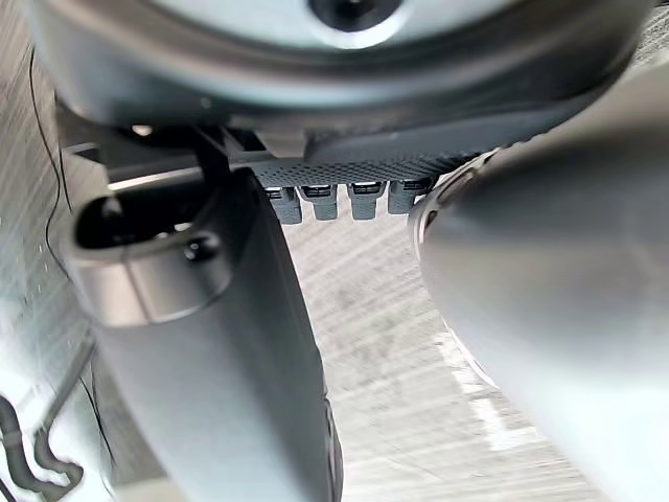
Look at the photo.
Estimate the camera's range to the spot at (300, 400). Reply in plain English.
Measured from the camera, the spot at (300, 400) is 2.9 inches away.
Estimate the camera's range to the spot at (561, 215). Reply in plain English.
Measured from the camera, the spot at (561, 215) is 5.4 inches away.
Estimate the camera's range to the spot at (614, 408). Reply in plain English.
Measured from the camera, the spot at (614, 408) is 3.4 inches away.
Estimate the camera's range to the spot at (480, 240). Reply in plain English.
Measured from the camera, the spot at (480, 240) is 4.8 inches away.
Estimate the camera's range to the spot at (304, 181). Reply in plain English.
Measured from the camera, the spot at (304, 181) is 3.8 inches away.
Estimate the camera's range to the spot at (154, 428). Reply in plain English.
Measured from the camera, the spot at (154, 428) is 2.4 inches away.
